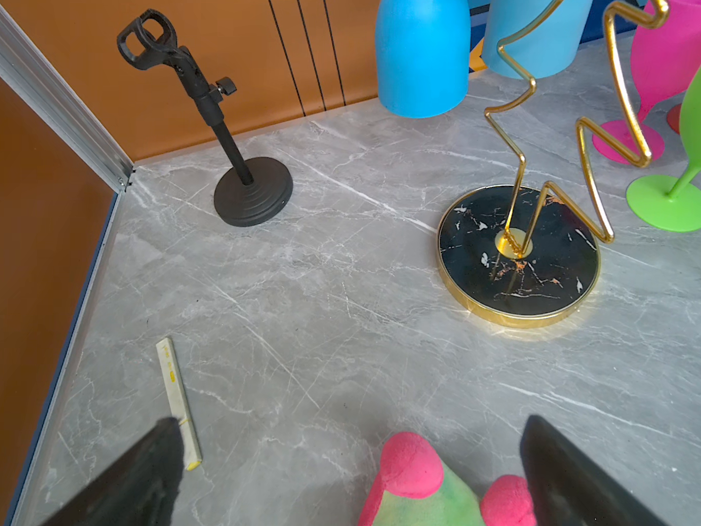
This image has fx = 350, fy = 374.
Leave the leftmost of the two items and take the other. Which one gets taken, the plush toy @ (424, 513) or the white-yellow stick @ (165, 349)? The plush toy
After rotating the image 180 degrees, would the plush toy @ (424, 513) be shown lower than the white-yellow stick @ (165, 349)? No
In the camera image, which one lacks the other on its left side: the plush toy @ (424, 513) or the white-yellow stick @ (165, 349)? The white-yellow stick
